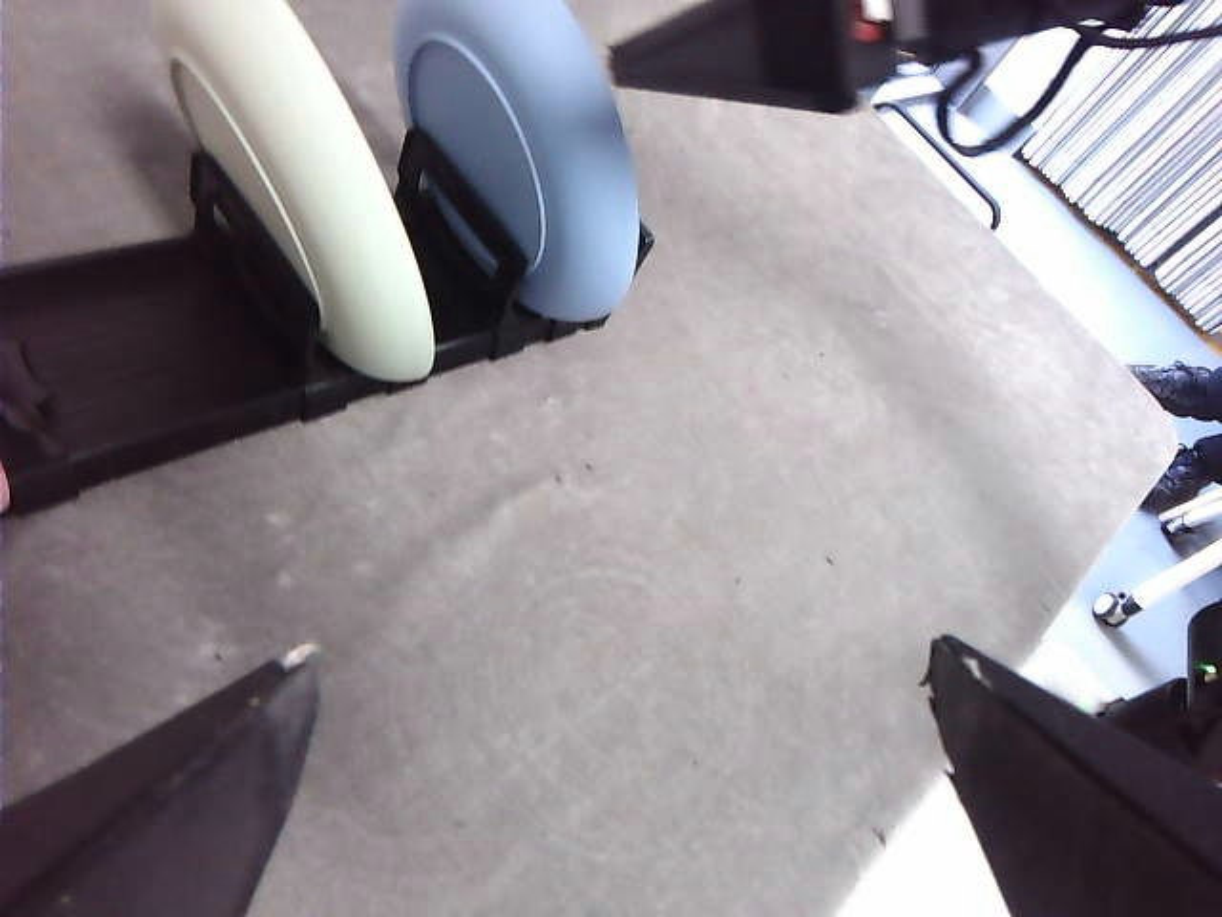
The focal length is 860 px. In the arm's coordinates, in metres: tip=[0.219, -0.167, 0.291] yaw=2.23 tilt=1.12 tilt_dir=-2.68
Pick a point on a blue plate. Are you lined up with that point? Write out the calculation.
Blue plate: pixel (503, 81)
Spot straight below the gripper: below the image
Gap right in the image: about -0.026 m
Gap up in the image: about 0.320 m
Image right, in the arm's axes = (cos(yaw), sin(yaw)) = (cos(2.23), sin(2.23)) = (-0.612, 0.790)
Image up, in the arm's axes = (-sin(yaw), cos(yaw)) = (-0.790, -0.612)
Move = gap right * image right + gap up * image up = -0.026 * (-0.612, 0.790) + 0.320 * (-0.790, -0.612) = (-0.237, -0.216) m
Target = tip + move = (0.219, -0.167) + (-0.237, -0.216) = (-0.018, -0.383) m
Distance to move = sqrt((-0.237)^2 + (-0.216)^2) = 0.321 m
Lined up (within 0.02 m)? 0.321 >= 0.02, so no
